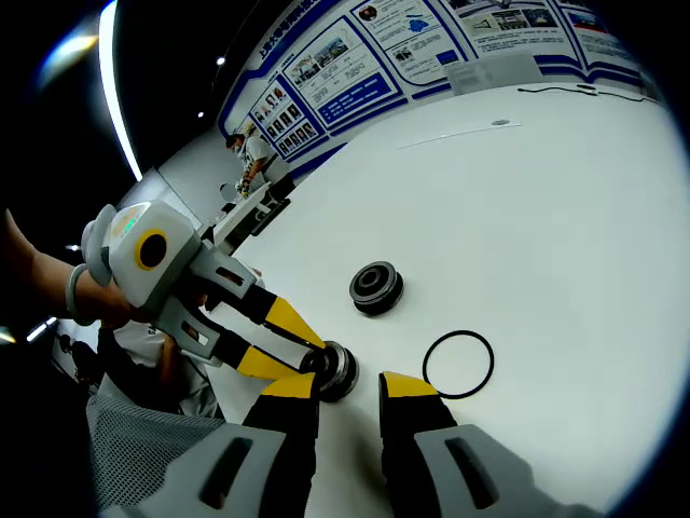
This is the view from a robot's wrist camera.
Checking: how far is pixel [473, 308] from my camera right now? Report lengths in inches. Number only.
5.2

Tell me the distance from the camera to pixel [499, 274]. Report lengths in inches. Number only.
5.3

the depth at pixel [295, 154]? Report lengths in inches. Number only.
124.1

So how far away from us is pixel [346, 84] in this picture? Report lengths in inches. Number only.
72.3

hey which is further back, pixel [428, 236] or pixel [329, 103]
pixel [329, 103]

